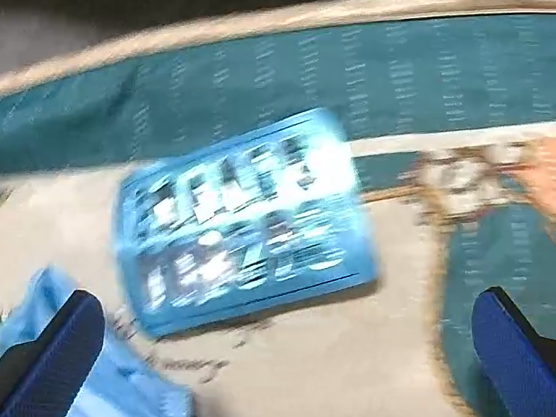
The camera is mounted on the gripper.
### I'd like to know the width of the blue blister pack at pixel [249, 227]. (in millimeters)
67

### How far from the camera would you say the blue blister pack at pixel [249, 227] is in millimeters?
165

